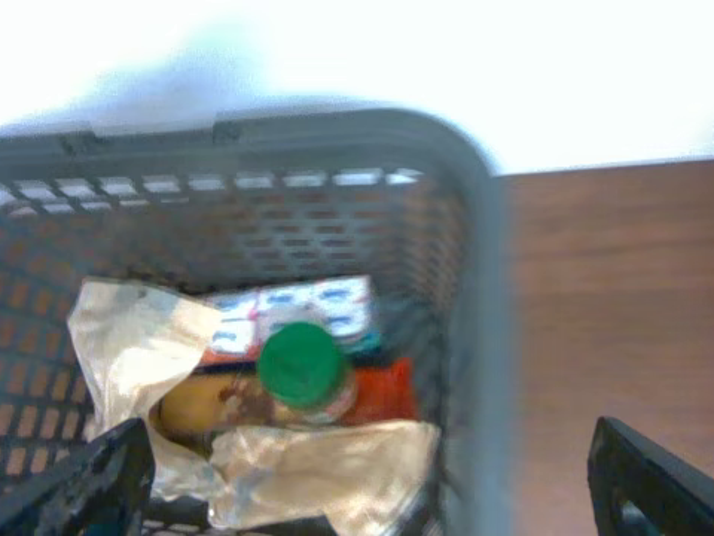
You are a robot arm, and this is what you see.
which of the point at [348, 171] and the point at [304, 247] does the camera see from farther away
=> the point at [304, 247]
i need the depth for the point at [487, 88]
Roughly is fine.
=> 436mm
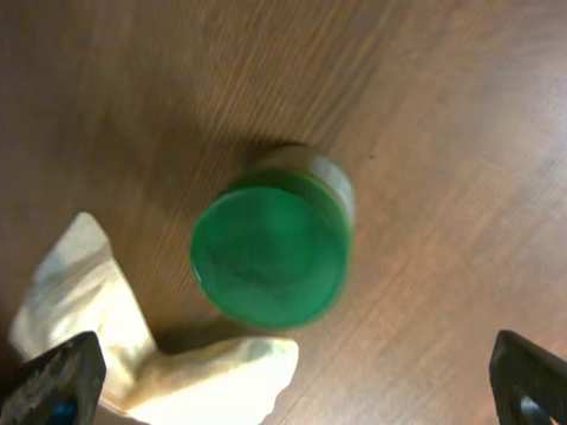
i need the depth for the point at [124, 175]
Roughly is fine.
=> 253mm
